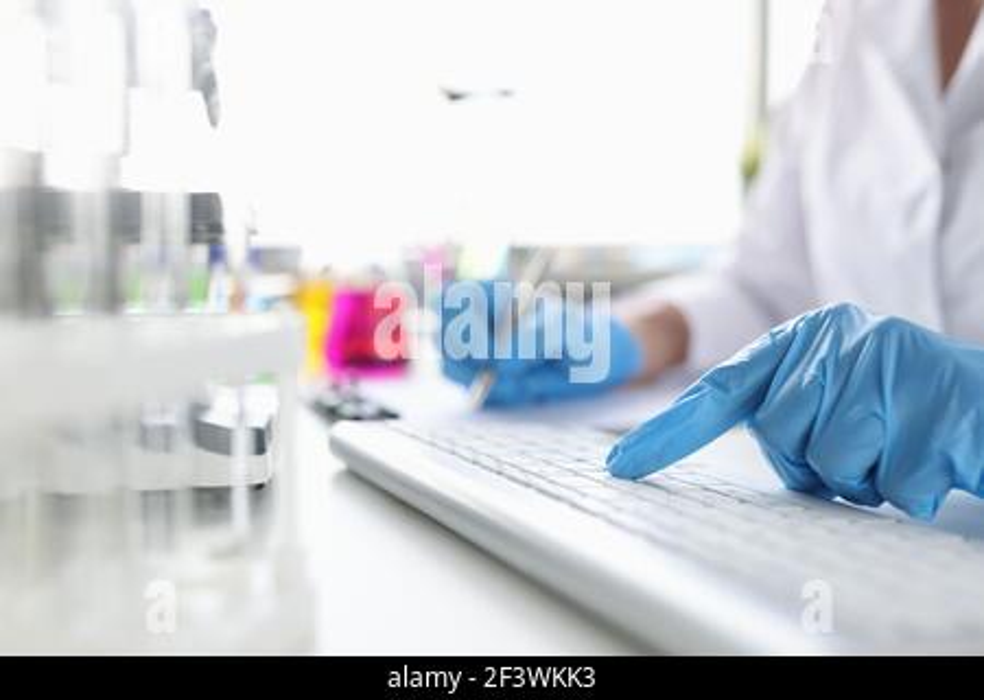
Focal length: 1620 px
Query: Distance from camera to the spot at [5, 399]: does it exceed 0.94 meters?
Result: no
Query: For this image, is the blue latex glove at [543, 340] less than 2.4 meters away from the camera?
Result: yes
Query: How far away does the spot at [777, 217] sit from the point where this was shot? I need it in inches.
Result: 45 inches
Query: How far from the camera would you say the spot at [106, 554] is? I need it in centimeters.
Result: 60 centimeters
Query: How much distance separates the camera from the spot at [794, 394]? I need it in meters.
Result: 0.71 meters
